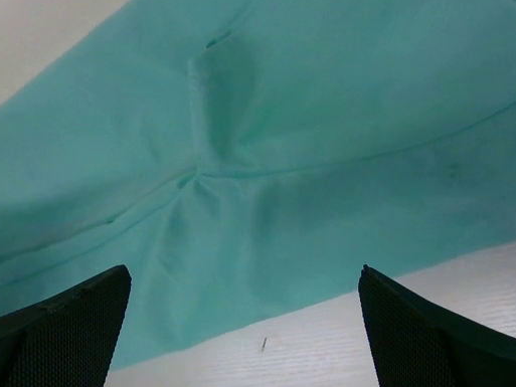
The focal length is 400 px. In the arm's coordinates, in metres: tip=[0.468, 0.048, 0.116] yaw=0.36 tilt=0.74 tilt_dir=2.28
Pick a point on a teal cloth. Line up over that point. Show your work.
Teal cloth: at (243, 145)
Where the gripper would land: (297, 228)
Gap right in the image ≈ -0.034 m
Gap up in the image ≈ 0.050 m
Image right, in the arm's axes = (cos(yaw), sin(yaw)) = (cos(0.36), sin(0.36)) = (0.936, 0.352)
Image up, in the arm's axes = (-sin(yaw), cos(yaw)) = (-0.352, 0.936)
Move = gap right × image right + gap up × image up = -0.034 × (0.936, 0.352) + 0.050 × (-0.352, 0.936) = (-0.049, 0.035) m
Goal = tip + move = (0.468, 0.048) + (-0.049, 0.035) = (0.419, 0.083) m
Length of the move = √((-0.049)² + 0.035²) = 0.060 m
Lined up before moving (within 0.02 m)? 0.060 ≥ 0.02, so no
